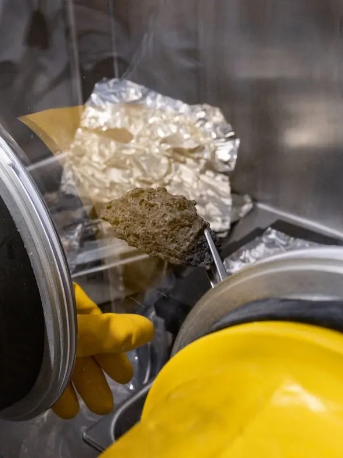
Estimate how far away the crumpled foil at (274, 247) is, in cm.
73.2
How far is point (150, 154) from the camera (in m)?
0.822
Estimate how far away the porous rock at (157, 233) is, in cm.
45.3
